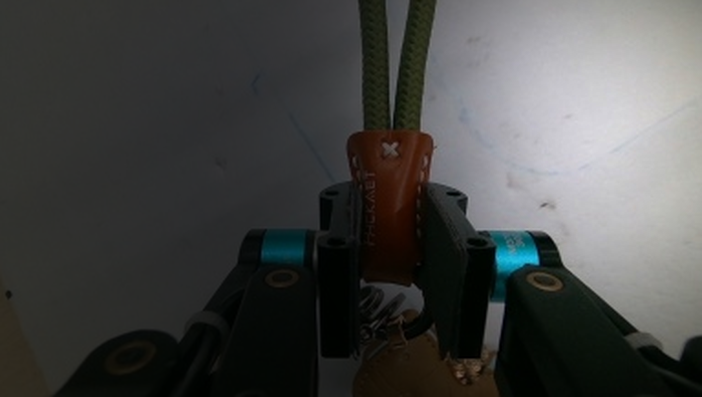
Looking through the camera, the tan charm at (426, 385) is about 11.3 cm away.
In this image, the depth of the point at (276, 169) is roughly 14.9 cm.
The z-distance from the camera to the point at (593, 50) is 14.3 cm.
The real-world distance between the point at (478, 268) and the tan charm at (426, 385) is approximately 5.7 cm.
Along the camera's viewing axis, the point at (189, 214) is 15.0 cm out.
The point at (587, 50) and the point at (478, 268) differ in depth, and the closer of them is the point at (478, 268).
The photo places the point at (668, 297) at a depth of 13.8 cm.
